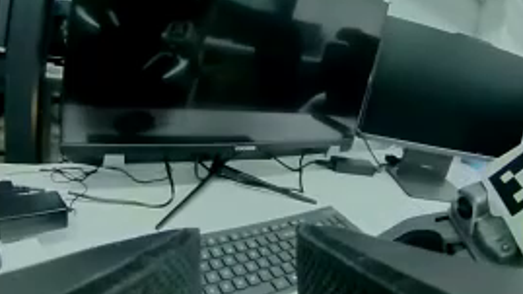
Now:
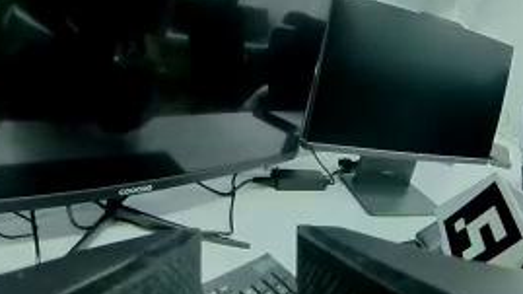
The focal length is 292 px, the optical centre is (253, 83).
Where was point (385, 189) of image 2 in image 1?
[424, 180]
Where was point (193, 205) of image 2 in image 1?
[272, 173]
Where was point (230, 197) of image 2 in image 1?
[298, 172]
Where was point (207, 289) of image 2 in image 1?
[291, 219]
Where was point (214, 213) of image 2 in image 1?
[288, 179]
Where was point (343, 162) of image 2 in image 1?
[389, 158]
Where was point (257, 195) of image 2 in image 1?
[319, 173]
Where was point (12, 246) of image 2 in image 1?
[148, 188]
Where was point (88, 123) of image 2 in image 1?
[226, 98]
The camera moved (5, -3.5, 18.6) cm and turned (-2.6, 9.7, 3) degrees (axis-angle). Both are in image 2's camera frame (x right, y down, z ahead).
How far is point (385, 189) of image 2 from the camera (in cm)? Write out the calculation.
Match in image 1: (424, 180)
Lens distortion: too large to triangulate
Estimated depth ~ 67.4 cm
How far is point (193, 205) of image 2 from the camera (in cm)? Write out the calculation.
Match in image 1: (272, 173)
Lens distortion: too large to triangulate
Estimated depth ~ 50.9 cm
